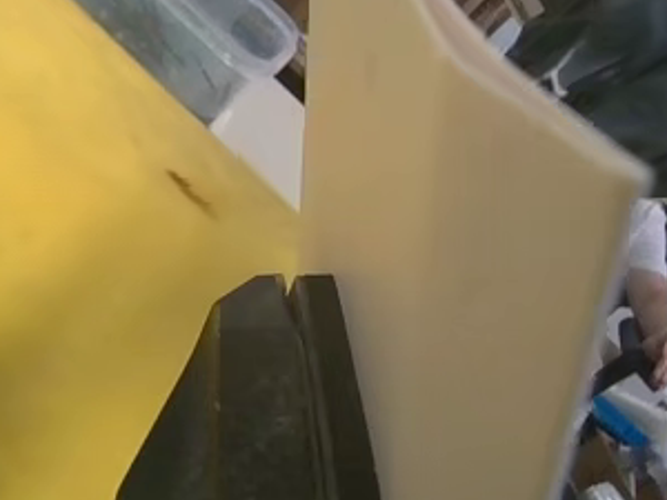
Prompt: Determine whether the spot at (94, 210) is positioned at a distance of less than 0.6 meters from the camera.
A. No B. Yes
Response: B

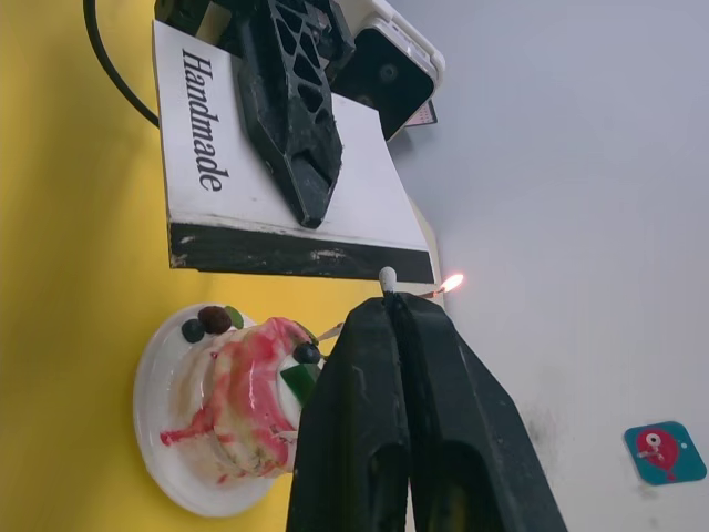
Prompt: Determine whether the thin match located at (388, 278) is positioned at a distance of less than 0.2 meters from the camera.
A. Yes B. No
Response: A

